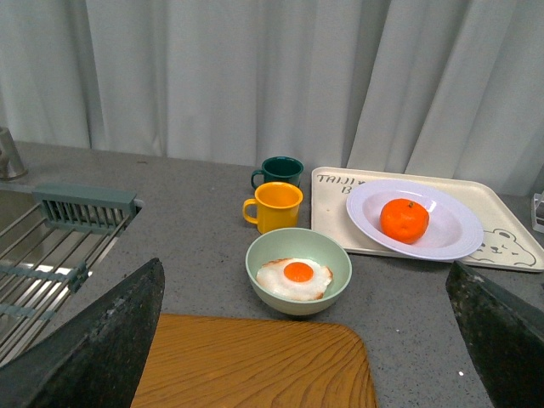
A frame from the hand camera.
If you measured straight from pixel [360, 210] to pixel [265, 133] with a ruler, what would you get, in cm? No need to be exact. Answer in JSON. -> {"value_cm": 27}
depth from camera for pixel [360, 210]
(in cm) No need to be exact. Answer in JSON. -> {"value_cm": 58}
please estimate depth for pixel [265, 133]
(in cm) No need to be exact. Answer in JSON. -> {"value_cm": 73}
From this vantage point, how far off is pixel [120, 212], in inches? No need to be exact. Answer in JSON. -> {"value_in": 25}
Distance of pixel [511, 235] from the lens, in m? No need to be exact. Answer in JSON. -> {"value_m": 0.59}
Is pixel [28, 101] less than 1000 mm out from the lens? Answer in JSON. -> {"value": true}
